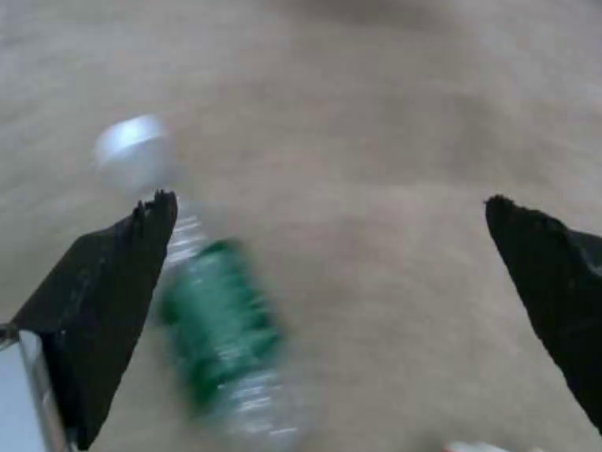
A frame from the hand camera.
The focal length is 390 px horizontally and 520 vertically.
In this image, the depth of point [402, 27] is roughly 43.8cm.
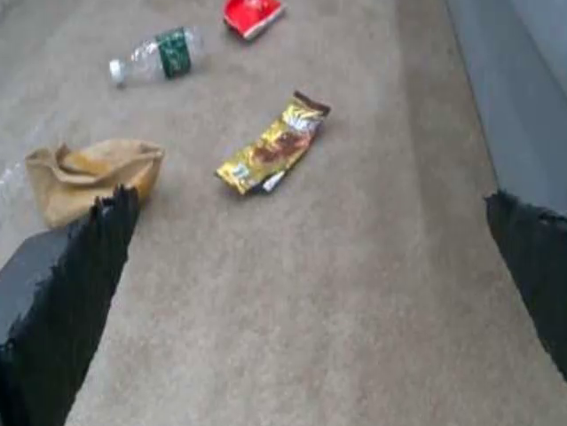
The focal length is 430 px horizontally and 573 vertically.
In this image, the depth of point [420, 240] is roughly 56.5cm.
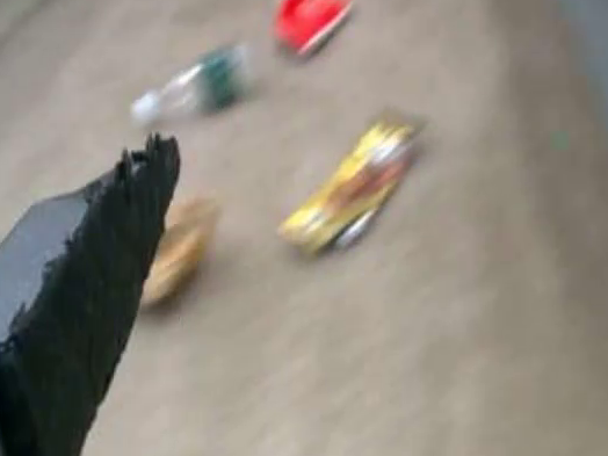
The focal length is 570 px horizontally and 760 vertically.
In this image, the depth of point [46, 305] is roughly 8.0cm.
